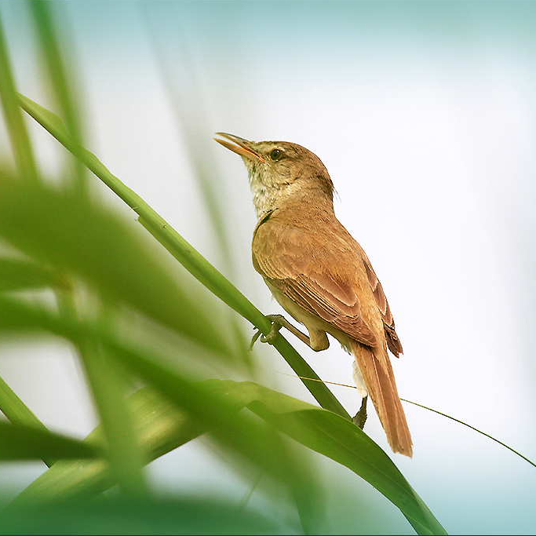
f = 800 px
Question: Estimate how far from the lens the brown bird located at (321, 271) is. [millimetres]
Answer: 380 mm

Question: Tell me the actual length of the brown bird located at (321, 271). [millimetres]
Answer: 170 mm

